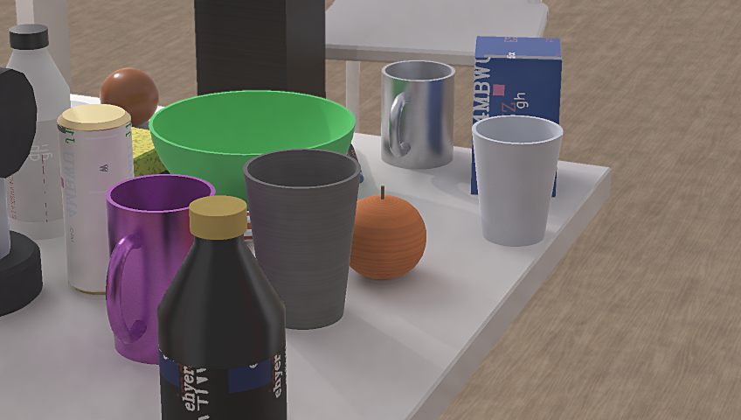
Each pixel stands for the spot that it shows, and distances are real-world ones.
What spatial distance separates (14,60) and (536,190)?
16.58 inches

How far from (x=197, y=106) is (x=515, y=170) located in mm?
327

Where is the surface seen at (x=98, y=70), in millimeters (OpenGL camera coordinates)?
(-750, 384, -4495)

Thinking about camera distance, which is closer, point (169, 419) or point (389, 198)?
point (169, 419)

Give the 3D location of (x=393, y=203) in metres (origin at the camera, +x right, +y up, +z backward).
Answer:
(0.017, 0.005, -1.220)

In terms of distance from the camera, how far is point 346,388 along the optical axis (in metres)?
1.074

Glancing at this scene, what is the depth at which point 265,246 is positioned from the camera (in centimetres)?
113.6

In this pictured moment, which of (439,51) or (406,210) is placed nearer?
(406,210)

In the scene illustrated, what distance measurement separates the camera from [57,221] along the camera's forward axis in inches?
51.55

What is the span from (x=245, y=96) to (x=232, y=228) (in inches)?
25.00

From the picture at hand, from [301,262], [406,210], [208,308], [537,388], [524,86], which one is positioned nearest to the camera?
[208,308]

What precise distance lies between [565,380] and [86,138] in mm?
1739

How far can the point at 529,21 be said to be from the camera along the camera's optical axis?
3.207m

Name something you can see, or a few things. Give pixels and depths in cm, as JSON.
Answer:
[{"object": "bottle", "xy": [221, 325], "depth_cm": 83.9}]

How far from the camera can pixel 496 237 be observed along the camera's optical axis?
1302 mm

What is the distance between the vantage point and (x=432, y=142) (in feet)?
4.794

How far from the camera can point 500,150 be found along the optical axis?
4.148 feet

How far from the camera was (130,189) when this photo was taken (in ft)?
3.682
